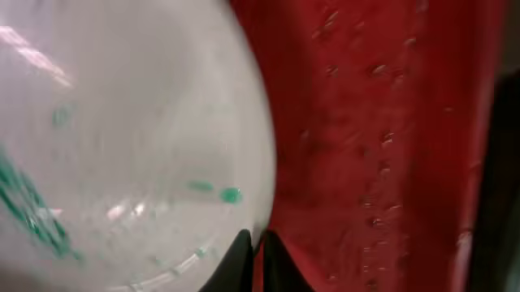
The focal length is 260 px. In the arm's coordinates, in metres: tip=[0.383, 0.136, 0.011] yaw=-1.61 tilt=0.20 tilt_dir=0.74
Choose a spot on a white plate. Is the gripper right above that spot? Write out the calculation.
White plate: at (138, 156)
Spot straight below the gripper: (264, 211)
Gap right in the image ~ -0.053 m
Gap up in the image ~ 0.024 m
Image right, in the arm's axes = (cos(yaw), sin(yaw)) = (cos(-1.61), sin(-1.61)) = (-0.039, -0.999)
Image up, in the arm's axes = (-sin(yaw), cos(yaw)) = (0.999, -0.039)
Move = gap right * image right + gap up * image up = -0.053 * (-0.039, -0.999) + 0.024 * (0.999, -0.039) = (0.026, 0.052) m
Goal = tip + move = (0.383, 0.136) + (0.026, 0.052) = (0.409, 0.188) m
Length of the move = sqrt(0.026**2 + 0.052**2) = 0.058 m
Lined up (within 0.02 m)? 0.058 >= 0.02, so no
